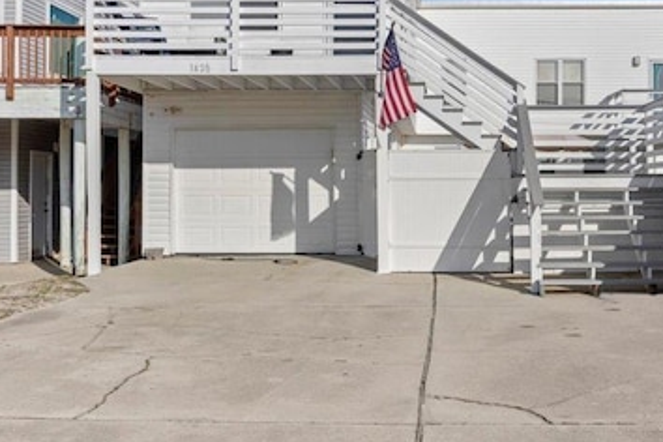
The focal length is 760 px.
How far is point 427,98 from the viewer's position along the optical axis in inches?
440

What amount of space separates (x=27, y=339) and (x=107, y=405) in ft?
7.97

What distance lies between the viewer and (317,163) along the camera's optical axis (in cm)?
1374

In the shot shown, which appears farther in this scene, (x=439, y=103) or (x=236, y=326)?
(x=439, y=103)

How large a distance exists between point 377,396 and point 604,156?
8589 mm

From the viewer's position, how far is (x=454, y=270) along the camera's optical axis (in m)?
11.3

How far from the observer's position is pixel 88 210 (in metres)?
11.8

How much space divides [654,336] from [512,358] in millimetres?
1645

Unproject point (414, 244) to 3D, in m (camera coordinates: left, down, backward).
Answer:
(-1.25, 0.35, -11.37)

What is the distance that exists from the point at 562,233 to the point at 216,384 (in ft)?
18.4

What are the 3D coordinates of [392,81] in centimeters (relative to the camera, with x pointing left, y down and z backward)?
(-86, -195, -1059)

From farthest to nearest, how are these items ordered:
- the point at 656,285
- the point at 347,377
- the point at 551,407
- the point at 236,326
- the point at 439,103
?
the point at 439,103
the point at 656,285
the point at 236,326
the point at 347,377
the point at 551,407

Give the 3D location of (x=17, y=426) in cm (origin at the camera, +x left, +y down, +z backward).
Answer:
(181, 119, -475)

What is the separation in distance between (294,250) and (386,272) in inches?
119

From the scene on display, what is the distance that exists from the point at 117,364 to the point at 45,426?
149 cm

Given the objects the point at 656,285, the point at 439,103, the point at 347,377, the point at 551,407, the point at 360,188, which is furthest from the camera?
the point at 360,188

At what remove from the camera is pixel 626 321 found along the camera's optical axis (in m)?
7.44

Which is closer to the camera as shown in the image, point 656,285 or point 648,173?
point 656,285

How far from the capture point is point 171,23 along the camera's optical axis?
11.6 metres

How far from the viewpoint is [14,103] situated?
40.9 feet

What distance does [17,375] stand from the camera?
591 centimetres

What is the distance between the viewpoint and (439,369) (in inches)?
227

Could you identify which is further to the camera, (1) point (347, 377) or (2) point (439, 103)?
(2) point (439, 103)
